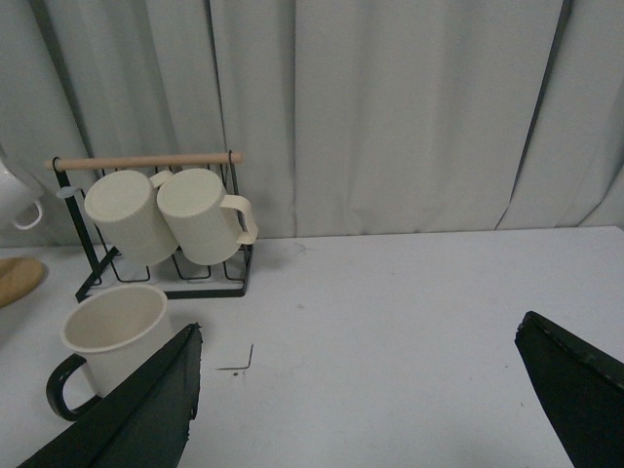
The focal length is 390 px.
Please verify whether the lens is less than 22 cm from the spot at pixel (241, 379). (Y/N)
N

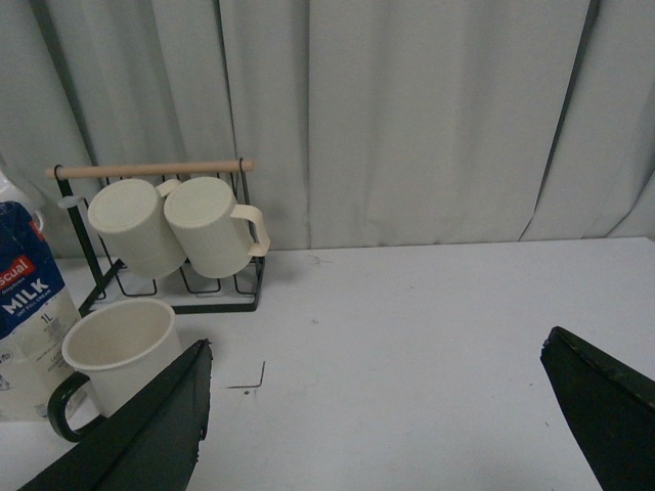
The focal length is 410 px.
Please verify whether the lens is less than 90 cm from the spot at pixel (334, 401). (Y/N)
Y

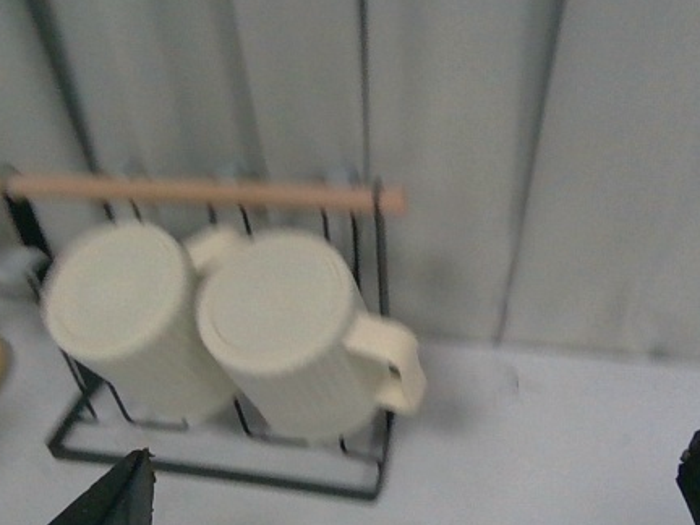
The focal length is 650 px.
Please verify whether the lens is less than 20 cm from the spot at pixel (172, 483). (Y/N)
N

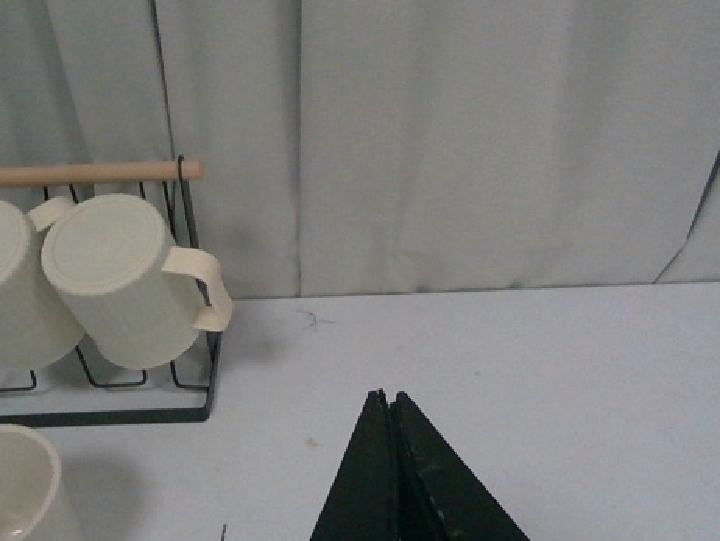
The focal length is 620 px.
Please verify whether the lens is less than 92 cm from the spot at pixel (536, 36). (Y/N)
Y

